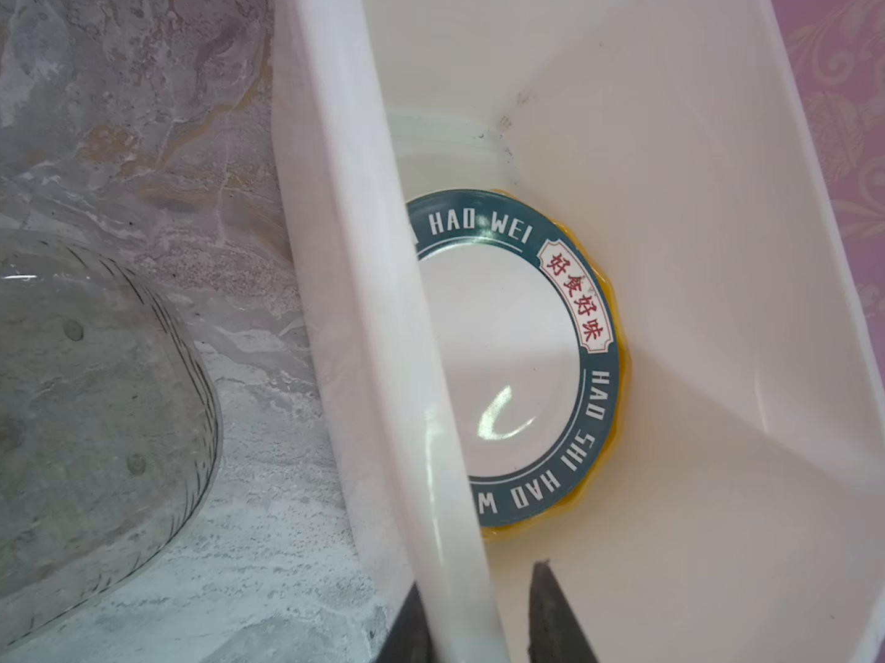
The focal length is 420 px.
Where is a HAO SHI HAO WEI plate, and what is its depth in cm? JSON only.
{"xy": [525, 329], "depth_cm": 26.4}
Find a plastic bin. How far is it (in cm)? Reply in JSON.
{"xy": [607, 101], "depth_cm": 24.5}
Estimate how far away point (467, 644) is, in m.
0.076
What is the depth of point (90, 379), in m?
0.188
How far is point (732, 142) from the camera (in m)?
0.207
